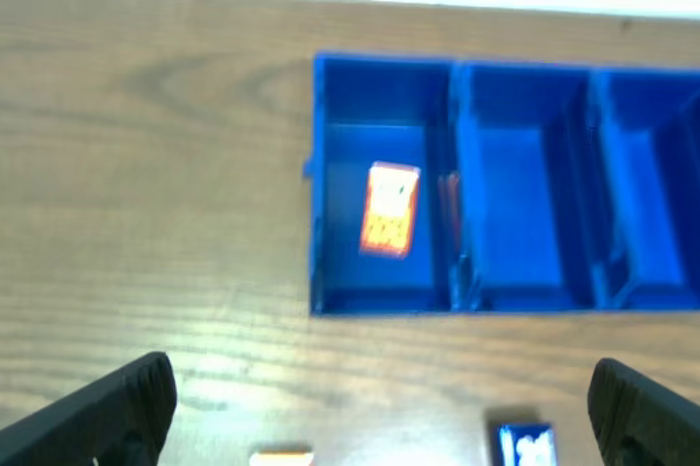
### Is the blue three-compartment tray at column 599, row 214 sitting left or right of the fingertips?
Right

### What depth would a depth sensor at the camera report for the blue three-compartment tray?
30.3 centimeters

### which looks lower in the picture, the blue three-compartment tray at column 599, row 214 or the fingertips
The fingertips

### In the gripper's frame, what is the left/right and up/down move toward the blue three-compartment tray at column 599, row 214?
14.2 centimeters to the right; 5.7 centimeters down

